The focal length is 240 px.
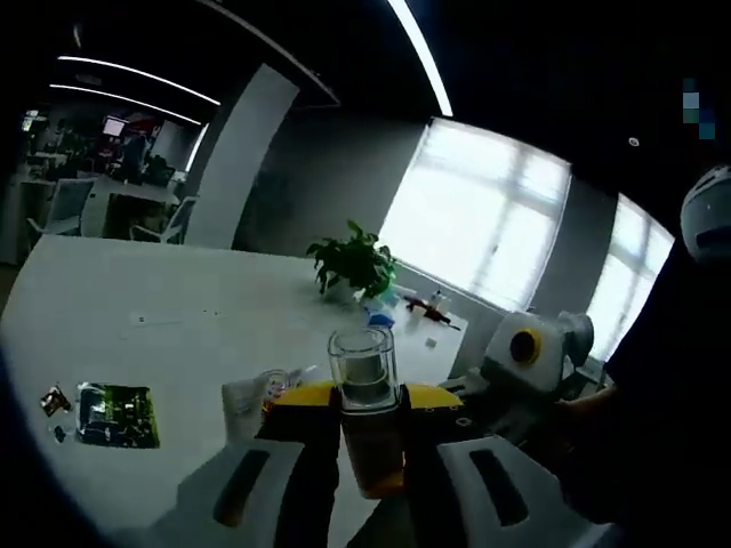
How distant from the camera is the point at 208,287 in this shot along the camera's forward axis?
68.0cm

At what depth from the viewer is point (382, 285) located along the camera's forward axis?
3.879 ft

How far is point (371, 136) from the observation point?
2.82 meters

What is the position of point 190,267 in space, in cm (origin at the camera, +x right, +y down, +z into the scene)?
(-67.8, -2.4, 72.9)

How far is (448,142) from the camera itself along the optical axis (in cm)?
244.4

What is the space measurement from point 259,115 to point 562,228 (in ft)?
12.20

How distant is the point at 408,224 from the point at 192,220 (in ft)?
8.46

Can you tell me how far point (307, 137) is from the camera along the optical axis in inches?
127.89

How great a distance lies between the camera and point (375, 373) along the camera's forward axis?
0.277ft

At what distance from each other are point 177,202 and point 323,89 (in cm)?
235.7

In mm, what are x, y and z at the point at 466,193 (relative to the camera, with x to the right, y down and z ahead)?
(1041, -869, 2367)

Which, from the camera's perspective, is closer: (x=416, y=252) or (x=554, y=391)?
(x=554, y=391)

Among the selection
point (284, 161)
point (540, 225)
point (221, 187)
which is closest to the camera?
point (540, 225)

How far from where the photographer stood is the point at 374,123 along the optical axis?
2807 mm

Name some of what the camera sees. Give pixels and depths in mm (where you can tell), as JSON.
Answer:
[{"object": "clear-capped bottle", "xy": [366, 377]}, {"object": "potted plant", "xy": [354, 263], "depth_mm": 1049}, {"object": "green packet", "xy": [114, 413]}]

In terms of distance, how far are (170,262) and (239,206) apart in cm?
244.9

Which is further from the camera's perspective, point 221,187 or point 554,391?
point 221,187

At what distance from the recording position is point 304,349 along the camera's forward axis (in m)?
0.62
